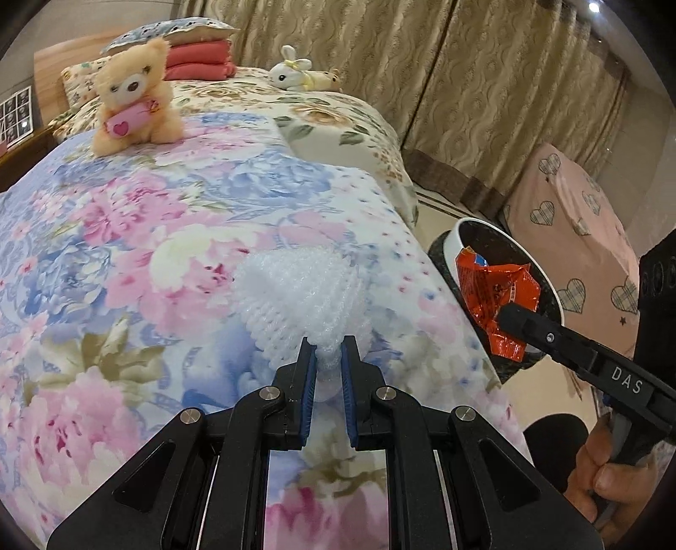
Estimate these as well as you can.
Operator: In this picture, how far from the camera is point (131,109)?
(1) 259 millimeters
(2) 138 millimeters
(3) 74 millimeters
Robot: (1)
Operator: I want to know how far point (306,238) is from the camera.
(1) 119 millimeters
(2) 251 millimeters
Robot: (2)
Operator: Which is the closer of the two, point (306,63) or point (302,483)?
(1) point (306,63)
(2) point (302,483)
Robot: (2)
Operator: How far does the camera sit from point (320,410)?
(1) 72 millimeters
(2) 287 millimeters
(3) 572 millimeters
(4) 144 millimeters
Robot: (4)
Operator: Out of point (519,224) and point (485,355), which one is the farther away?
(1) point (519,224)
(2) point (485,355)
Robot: (1)
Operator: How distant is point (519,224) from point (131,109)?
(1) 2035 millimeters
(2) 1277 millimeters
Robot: (1)
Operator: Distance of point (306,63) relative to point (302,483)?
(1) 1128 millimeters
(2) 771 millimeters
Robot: (1)
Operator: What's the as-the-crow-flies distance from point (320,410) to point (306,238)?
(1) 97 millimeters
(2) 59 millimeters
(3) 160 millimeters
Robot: (3)
